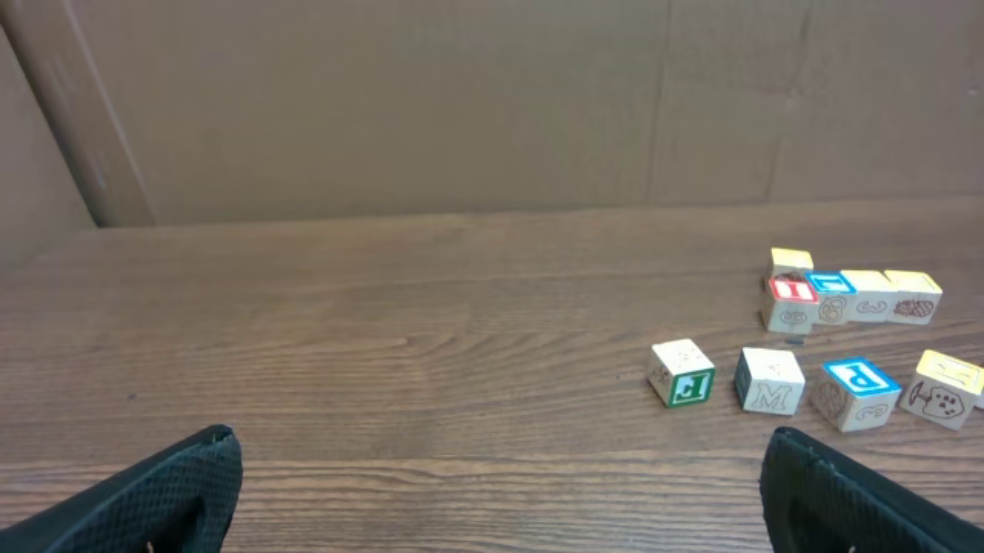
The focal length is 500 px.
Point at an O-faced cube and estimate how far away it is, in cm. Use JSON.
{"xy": [855, 392], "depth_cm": 28.5}
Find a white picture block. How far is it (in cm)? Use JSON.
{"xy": [771, 381], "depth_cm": 29.9}
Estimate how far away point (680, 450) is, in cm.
29.3
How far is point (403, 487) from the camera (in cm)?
28.1
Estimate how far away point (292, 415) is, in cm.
33.5
